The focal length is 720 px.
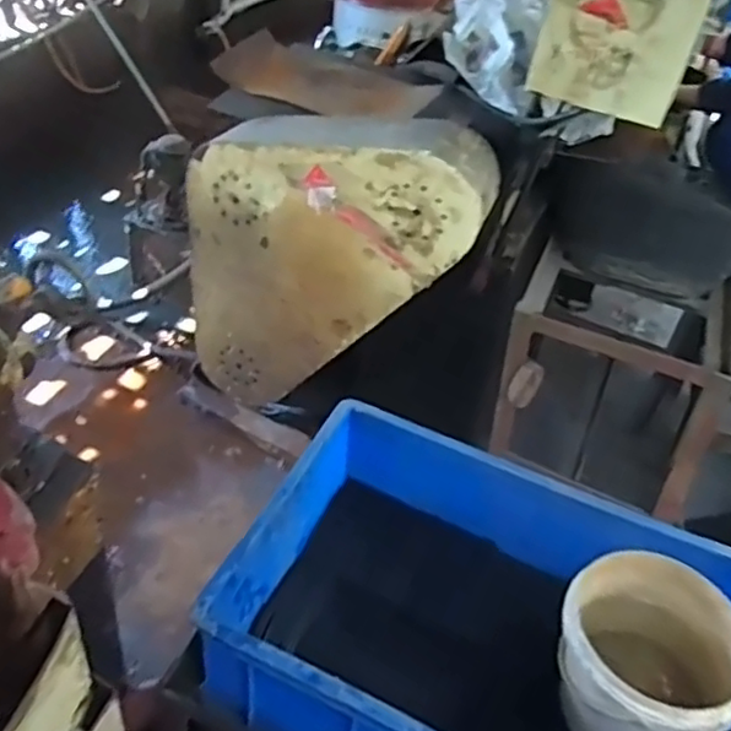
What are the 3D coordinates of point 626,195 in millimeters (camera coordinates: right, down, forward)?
(529, -351, 1466)

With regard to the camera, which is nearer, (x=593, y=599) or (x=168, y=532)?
(x=593, y=599)

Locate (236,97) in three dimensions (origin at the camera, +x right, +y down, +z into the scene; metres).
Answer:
(-0.288, -0.597, 1.523)

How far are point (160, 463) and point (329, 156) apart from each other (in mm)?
961

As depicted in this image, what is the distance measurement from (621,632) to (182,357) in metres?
1.445

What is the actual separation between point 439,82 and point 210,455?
1.068m

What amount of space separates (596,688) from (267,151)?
38.04 inches

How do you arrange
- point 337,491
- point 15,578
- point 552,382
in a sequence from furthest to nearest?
point 552,382 → point 337,491 → point 15,578

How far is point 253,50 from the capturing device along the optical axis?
154.2 centimetres

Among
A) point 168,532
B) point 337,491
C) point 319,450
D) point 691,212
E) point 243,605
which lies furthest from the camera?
point 168,532

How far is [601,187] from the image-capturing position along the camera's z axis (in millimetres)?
1488

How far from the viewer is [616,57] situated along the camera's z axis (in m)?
1.003

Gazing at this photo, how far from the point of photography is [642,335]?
99.06 inches

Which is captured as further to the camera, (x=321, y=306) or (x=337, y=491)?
(x=321, y=306)

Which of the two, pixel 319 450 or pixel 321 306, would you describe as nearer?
pixel 319 450

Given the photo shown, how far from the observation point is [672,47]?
96.9cm

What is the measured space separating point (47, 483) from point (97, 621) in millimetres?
301

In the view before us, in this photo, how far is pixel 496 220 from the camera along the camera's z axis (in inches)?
52.94

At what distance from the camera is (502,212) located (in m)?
1.336

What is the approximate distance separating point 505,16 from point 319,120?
0.424m

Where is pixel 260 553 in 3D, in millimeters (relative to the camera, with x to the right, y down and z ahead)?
(-112, 191, 803)

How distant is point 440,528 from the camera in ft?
3.129

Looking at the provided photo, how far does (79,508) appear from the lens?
3.054ft
